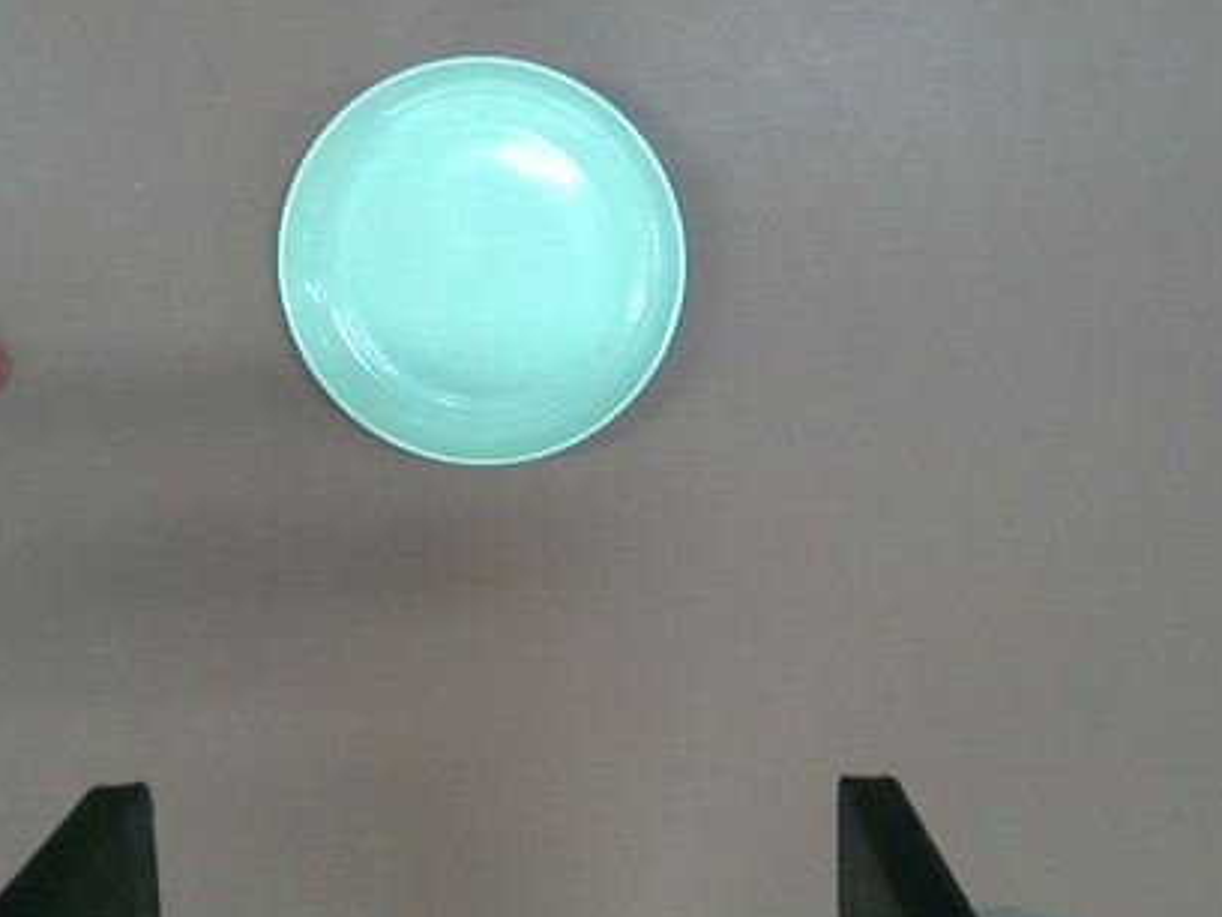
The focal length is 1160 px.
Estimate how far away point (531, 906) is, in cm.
64.6
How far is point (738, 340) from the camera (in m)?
0.591
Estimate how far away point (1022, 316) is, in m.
0.586
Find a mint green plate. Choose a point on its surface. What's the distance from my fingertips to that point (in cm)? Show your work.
Where the fingertips would meet: pixel (496, 801), depth: about 16.4 cm
Mint green plate: pixel (483, 241), depth: about 58.4 cm
Ahead = object depth - fingertip depth = 58.4 - 16.4 = 42.0 cm
Right of the fingertips: about -3.4 cm
Down from the fingertips: about -12.9 cm
Distance = sqrt(ahead^2 + right^2 + down^2) = sqrt(42.0^2 + (-3.4)^2 + (-12.9)^2) = 44.1 cm
